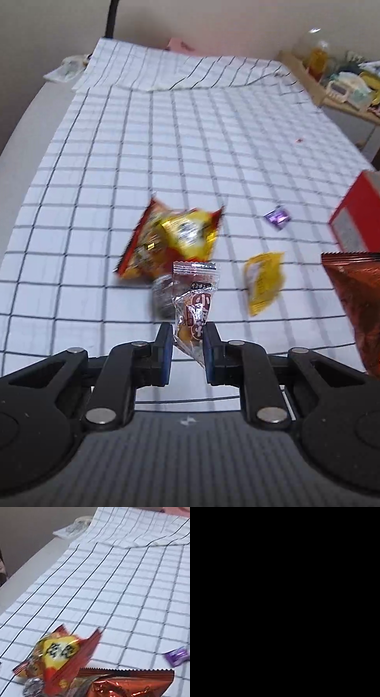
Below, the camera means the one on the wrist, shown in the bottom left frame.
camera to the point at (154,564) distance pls approx. 65.3 centimeters
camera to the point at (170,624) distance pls approx. 45.0 centimeters
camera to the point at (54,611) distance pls approx. 51.5 centimeters
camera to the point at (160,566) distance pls approx. 64.5 centimeters
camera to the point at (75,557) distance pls approx. 72.7 centimeters
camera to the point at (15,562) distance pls approx. 139.1 centimeters
